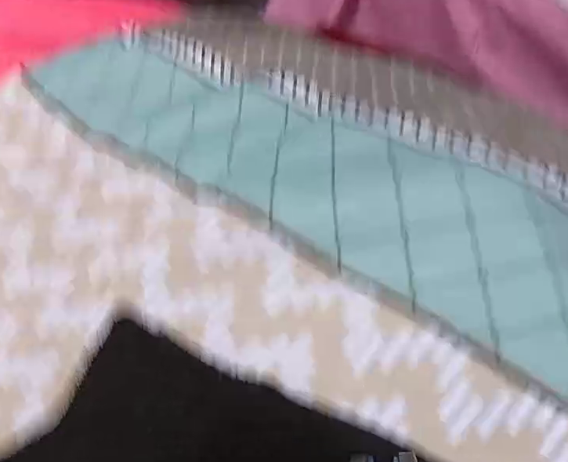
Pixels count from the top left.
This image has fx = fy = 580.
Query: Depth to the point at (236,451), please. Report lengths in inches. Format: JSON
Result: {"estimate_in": 7}
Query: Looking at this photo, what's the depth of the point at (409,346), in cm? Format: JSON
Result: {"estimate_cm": 20}
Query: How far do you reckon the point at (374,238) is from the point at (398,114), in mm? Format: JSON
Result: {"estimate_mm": 95}
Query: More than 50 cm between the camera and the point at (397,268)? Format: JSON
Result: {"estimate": false}
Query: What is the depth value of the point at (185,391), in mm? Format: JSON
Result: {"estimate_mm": 195}
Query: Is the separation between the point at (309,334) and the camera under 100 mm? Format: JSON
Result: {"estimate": false}
